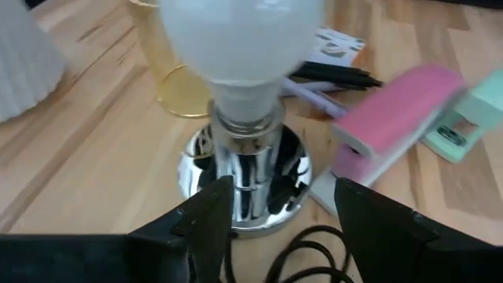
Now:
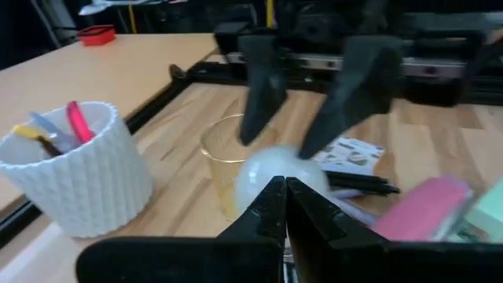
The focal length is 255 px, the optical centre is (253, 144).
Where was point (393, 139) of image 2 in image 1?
[374, 34]
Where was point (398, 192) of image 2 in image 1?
[380, 85]
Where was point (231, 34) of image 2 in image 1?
moved
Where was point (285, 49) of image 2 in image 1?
out of view
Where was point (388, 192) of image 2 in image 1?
[368, 86]
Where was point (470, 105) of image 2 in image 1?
[459, 6]
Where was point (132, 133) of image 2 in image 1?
[32, 5]
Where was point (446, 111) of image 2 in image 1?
[435, 9]
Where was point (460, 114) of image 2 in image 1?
[449, 15]
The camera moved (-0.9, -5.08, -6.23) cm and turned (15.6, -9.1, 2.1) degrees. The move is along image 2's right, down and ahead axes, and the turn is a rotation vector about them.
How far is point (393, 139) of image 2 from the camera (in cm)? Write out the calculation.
Same point in image 1: (374, 34)
Lens distortion: small
Without the rotation = (374, 34) rotated by (-15.6, 9.1, -2.1) degrees = (413, 98)
Disparity in y = 98 - 139 = -41 px
Pixels from centre = 98 - 144 = -46 px
Depth = (focal length * move down - pixels from centre * move ahead) / disparity = (255 * (-5.08) - (-46) * (-6.23)) / (-41) = (-1295.4 - 286.58) / (-41) = -1581.98 / (-41) = 38.6 cm
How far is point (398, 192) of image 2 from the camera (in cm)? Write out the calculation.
Same point in image 1: (380, 85)
Lens distortion: small
Without the rotation = (380, 85) rotated by (-15.6, 9.1, -2.1) degrees = (429, 148)
Disparity in y = 148 - 192 = -44 px
Pixels from centre = 148 - 144 = 4 px
Depth = (focal length * move down - pixels from centre * move ahead) / disparity = (255 * (-5.08) - 4 * (-6.23)) / (-44) = (-1295.4 - (-24.92)) / (-44) = -1270.48 / (-44) = 28.9 cm
